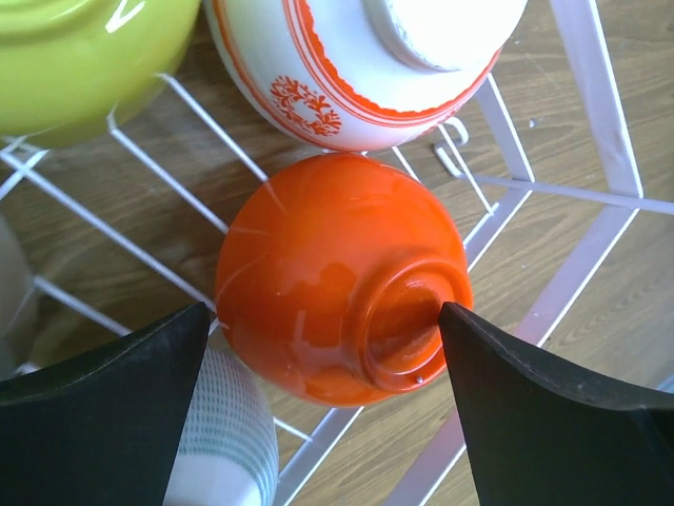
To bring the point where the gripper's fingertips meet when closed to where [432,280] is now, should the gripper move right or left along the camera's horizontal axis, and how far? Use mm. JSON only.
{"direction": "right", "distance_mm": 39}

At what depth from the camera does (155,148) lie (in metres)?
0.180

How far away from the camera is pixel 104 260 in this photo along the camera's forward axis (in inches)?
7.18

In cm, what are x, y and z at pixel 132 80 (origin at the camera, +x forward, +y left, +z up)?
(9.9, 5.0, 4.3)

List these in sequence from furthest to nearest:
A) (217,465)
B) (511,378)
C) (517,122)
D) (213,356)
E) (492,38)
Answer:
(517,122) → (213,356) → (217,465) → (492,38) → (511,378)

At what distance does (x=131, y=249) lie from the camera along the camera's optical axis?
0.612 feet

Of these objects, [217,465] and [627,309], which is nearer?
[217,465]

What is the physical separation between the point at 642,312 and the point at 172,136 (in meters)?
0.545

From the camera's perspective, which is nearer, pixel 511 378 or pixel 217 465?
pixel 511 378

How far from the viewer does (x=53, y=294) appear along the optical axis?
0.577 feet

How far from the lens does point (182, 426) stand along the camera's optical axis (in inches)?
4.95

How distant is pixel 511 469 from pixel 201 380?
0.108 meters

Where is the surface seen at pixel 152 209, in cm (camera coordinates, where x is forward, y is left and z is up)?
(18.6, 8.5, 2.2)

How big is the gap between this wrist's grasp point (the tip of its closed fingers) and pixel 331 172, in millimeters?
51

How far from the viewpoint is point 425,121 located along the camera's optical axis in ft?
0.467

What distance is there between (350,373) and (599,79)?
0.142 m

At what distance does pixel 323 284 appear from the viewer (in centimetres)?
13.5

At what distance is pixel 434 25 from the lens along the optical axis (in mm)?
106

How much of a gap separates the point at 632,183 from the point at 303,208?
146 mm

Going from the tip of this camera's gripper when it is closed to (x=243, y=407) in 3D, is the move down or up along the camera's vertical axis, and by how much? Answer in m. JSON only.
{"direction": "down", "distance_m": 0.038}

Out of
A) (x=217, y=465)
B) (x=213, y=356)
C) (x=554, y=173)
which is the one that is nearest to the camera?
(x=217, y=465)

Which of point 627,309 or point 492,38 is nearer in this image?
point 492,38

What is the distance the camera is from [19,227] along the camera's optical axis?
16.3cm

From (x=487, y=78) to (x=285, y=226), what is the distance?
123mm

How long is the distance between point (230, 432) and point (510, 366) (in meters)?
0.102

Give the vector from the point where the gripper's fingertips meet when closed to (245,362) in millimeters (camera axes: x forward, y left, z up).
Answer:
(15, 31, -23)

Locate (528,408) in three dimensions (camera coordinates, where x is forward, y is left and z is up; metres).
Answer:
(0.079, -0.037, -0.029)
